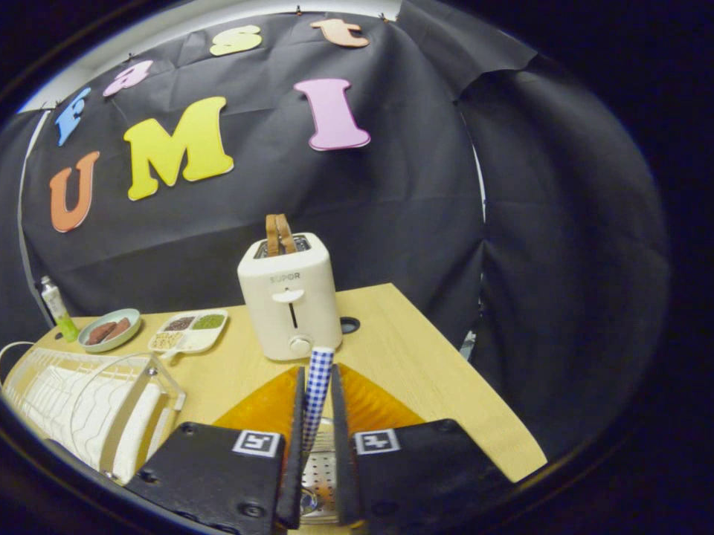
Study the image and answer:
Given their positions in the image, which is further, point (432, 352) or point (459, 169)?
point (459, 169)

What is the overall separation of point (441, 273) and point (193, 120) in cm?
90.7

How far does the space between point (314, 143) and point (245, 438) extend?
0.66 metres

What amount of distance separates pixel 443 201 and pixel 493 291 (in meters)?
0.37

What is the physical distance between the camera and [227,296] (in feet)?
1.88

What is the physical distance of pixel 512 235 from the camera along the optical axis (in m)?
0.59

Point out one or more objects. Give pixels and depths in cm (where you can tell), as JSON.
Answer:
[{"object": "cream toaster", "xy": [289, 301], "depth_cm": 27.5}, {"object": "white wire dish rack", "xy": [81, 405]}, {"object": "perforated metal basket", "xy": [319, 475]}, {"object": "orange translucent plate", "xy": [259, 407], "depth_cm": 8.2}, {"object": "blue-and-white checked spoon handle", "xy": [317, 386], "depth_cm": 11.0}]

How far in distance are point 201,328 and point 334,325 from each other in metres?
0.29

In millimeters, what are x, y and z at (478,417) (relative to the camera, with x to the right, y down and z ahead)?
(141, 178, 179)

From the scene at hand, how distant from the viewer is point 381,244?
649mm

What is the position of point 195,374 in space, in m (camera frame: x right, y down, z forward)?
(-0.236, 0.188, 0.264)

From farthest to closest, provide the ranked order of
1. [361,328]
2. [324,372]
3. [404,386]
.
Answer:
1. [361,328]
2. [404,386]
3. [324,372]

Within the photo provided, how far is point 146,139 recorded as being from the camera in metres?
0.39

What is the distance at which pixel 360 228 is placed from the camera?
625 millimetres

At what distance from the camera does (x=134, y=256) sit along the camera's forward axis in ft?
1.52

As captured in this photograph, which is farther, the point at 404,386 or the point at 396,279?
the point at 396,279

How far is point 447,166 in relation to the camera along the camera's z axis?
2.045 feet

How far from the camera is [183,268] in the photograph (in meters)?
0.52
